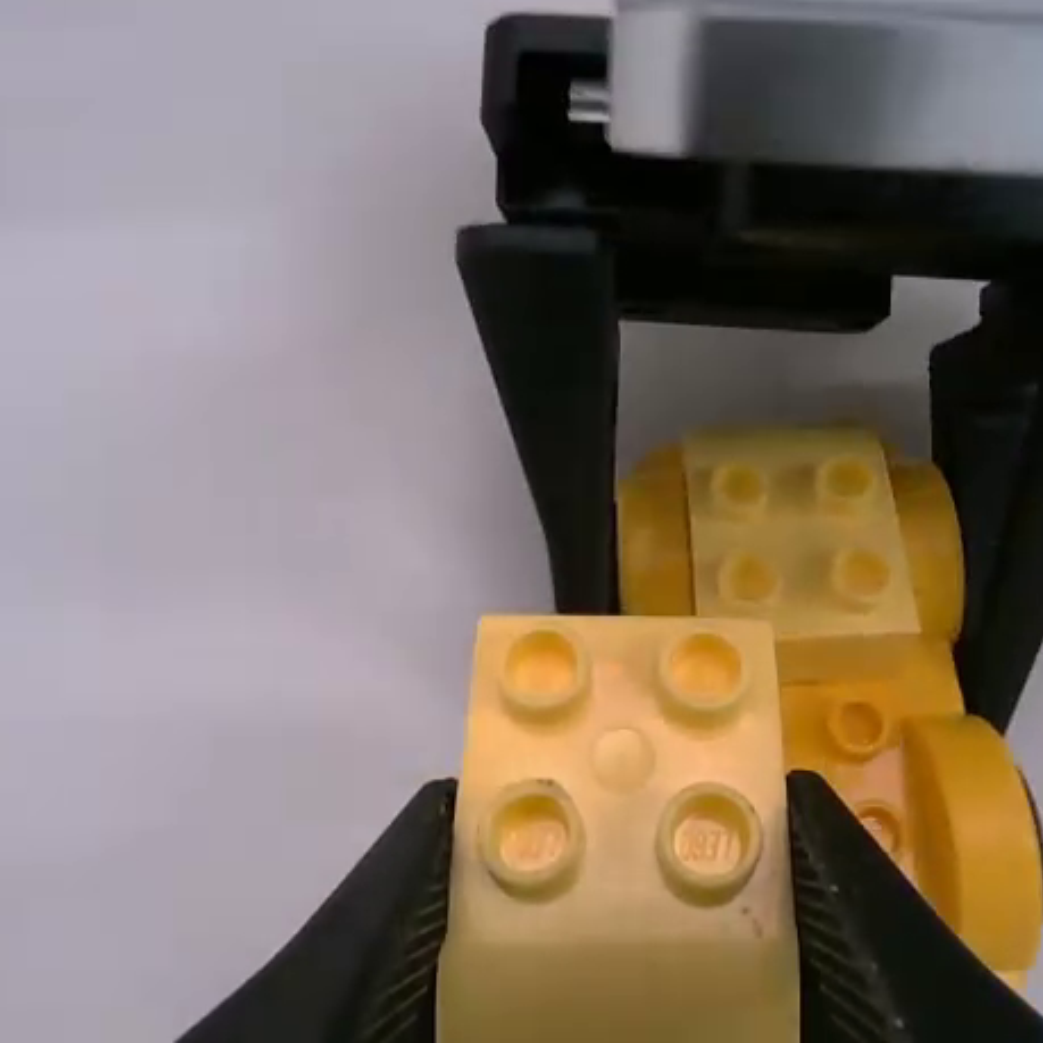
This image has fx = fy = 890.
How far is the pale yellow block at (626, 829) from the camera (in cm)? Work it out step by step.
True size ≈ 3.1 cm
Edge pixels: (455, 829), (787, 829)
Size in pixels = 787 − 455 = 332 px
Distance from the camera = focal length × true size ÷ size in pixels = 890 × 3.1 ÷ 332 = 8.3 cm
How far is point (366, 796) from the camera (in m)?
0.158
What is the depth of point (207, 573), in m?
0.184
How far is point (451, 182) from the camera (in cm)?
24.5
